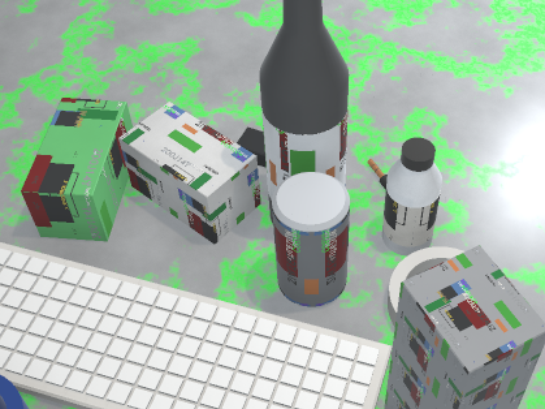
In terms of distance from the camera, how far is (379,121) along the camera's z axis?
900 millimetres

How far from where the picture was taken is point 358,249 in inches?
30.97

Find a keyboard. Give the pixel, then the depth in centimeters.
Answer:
(145, 353), 70.6 centimeters

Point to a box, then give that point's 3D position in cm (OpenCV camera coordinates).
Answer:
(191, 171), at (-7.5, -3.1, 76.4)

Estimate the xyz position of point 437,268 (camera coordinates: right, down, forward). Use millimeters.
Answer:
(109, 43, 523)

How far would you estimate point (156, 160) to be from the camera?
2.543 ft

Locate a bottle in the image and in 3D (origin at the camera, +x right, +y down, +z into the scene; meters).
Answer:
[411,198], at (0.125, -0.005, 0.713)

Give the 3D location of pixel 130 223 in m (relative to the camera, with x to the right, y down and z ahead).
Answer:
(-0.142, 0.019, 0.822)

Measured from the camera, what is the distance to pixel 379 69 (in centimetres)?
95.7

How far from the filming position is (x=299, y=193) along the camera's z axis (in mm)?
676

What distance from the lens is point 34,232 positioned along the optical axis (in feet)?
2.69

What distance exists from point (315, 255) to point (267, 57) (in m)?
0.17

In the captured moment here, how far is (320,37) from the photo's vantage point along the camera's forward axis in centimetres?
63.4

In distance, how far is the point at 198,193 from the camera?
750 mm
